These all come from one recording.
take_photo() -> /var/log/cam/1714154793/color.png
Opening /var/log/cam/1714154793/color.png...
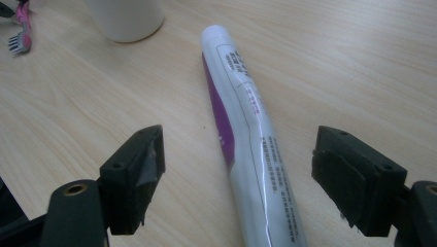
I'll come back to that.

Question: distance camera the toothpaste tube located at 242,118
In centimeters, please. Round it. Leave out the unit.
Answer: 14

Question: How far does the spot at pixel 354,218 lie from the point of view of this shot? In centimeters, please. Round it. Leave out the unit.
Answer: 7

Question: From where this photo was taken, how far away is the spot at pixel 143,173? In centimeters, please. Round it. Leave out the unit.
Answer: 7

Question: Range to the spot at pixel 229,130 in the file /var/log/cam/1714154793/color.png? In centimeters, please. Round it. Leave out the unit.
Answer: 14

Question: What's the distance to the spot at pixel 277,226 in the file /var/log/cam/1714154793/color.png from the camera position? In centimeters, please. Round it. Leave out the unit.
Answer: 10

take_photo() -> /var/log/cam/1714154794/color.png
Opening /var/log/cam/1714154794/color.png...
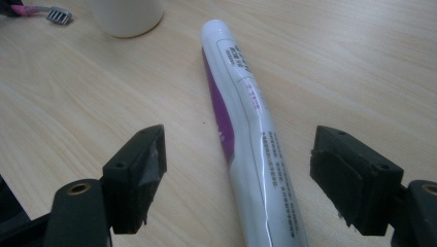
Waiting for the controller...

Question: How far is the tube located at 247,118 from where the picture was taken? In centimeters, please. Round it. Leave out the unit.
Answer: 13

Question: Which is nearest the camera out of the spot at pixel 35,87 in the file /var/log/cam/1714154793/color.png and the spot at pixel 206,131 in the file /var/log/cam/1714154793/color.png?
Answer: spot at pixel 206,131 in the file /var/log/cam/1714154793/color.png

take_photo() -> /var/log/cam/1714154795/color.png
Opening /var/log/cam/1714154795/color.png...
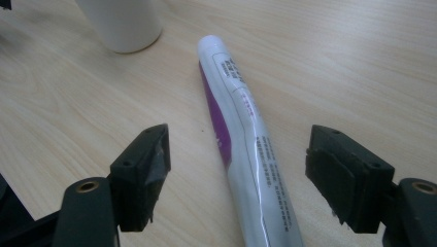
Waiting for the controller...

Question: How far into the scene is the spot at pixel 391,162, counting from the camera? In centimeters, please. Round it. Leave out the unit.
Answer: 15

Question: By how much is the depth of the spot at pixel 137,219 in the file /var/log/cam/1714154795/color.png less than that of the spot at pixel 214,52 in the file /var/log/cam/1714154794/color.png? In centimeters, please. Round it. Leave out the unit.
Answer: 9

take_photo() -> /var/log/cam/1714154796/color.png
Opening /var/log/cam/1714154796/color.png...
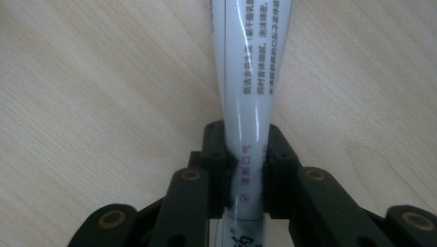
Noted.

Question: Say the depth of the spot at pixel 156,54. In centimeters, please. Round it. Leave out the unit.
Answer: 11

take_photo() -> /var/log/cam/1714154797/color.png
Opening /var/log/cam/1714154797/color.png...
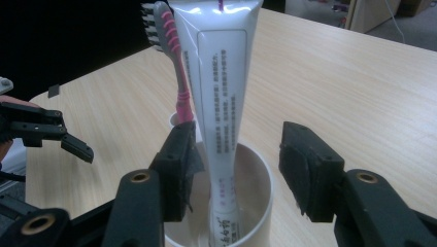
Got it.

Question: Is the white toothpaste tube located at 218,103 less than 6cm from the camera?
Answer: no

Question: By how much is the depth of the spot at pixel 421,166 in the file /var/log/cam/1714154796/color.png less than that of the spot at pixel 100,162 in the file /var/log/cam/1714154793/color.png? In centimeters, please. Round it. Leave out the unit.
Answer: 5

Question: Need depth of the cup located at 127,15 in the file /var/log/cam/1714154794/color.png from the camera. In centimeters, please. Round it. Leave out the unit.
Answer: 21

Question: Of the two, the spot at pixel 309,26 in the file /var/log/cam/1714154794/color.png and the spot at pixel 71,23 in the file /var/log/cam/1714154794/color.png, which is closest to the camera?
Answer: spot at pixel 309,26 in the file /var/log/cam/1714154794/color.png

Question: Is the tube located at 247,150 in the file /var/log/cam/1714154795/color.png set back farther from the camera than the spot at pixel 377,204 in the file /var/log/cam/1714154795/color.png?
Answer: yes

